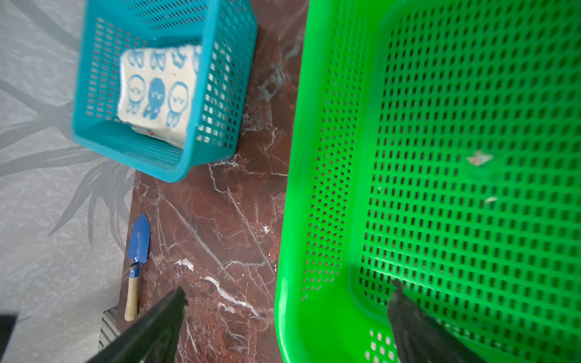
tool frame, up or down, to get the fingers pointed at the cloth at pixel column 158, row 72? up
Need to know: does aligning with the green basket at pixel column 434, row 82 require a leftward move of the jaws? no
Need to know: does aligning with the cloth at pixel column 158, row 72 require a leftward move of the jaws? yes
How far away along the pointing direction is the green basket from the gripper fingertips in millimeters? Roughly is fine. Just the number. 149
